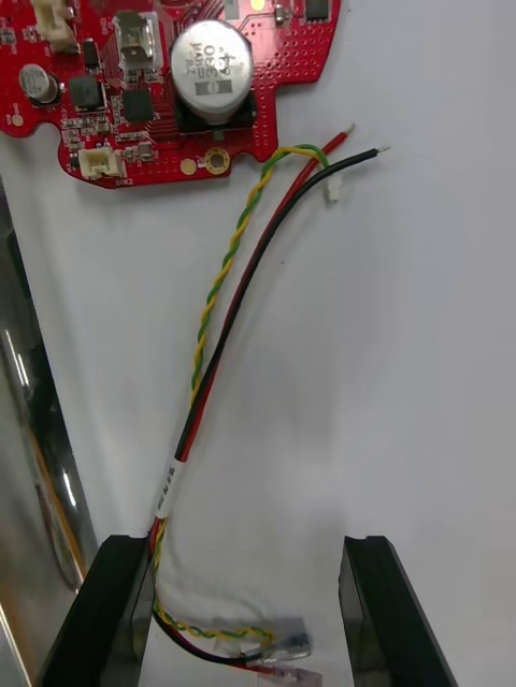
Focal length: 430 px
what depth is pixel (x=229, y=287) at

11.5 cm

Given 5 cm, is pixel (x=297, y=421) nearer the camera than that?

no

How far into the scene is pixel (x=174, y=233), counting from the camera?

11.2 cm

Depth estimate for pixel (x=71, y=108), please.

9.6 cm

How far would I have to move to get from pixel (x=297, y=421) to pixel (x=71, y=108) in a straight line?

9.8 cm

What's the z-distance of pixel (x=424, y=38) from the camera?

9.5 cm

